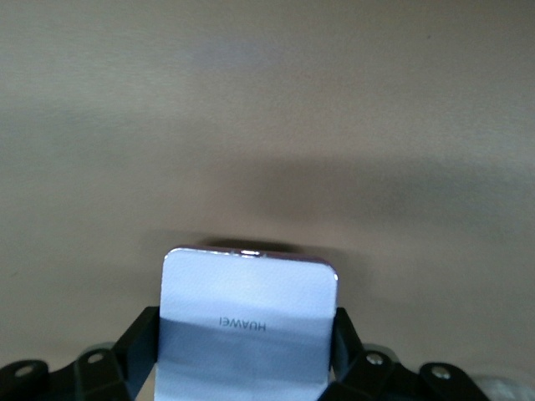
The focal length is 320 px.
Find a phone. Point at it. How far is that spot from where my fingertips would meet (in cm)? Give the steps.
Where the fingertips would meet: at (248, 319), depth ≈ 16.4 cm
Phone: at (247, 313), depth ≈ 13.3 cm
Ahead = object depth − fingertip depth = 13.3 − 16.4 = -3.1 cm
Right of the fingertips ≈ 0.2 cm
Down from the fingertips ≈ -1.4 cm
Straight-line distance = √(ahead² + right² + down²) = √((-3.1)² + 0.2² + (-1.4)²) = 3.4 cm
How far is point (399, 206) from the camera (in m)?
0.156
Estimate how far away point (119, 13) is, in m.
0.146
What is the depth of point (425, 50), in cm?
14.2
